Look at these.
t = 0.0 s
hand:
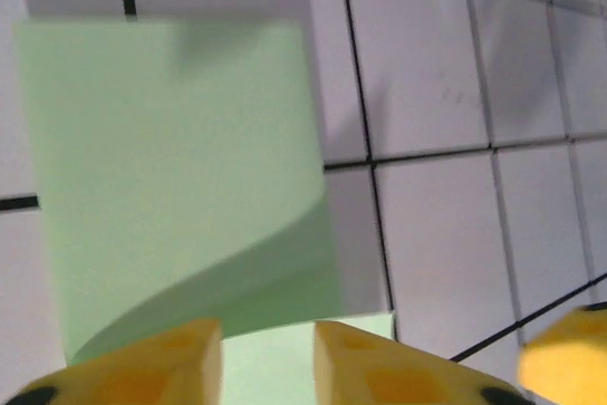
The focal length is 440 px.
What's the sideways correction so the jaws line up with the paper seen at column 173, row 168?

3.0 centimetres to the left.

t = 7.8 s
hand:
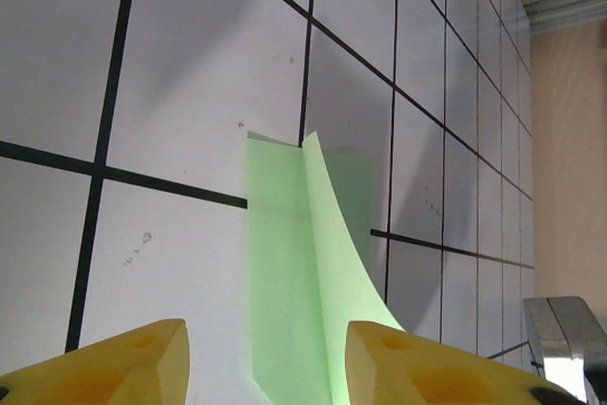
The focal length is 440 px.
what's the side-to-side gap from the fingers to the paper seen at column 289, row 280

Around 1.2 centimetres to the right.

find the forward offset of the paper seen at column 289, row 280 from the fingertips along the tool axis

Still 9.0 centimetres.

